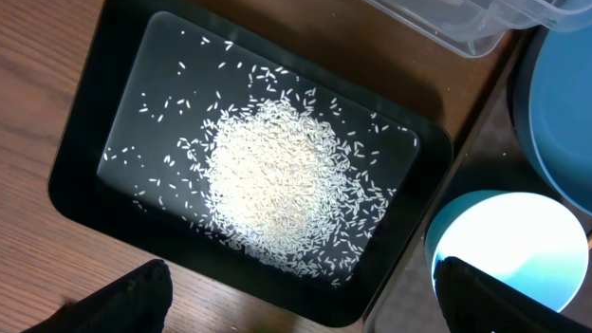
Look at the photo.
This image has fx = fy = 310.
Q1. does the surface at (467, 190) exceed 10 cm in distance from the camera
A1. yes

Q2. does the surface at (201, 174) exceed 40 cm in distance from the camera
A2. no

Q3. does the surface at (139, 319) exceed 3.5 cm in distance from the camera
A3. yes

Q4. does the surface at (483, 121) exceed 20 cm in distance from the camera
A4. yes

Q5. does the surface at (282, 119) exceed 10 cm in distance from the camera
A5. yes

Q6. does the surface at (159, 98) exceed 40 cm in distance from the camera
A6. no

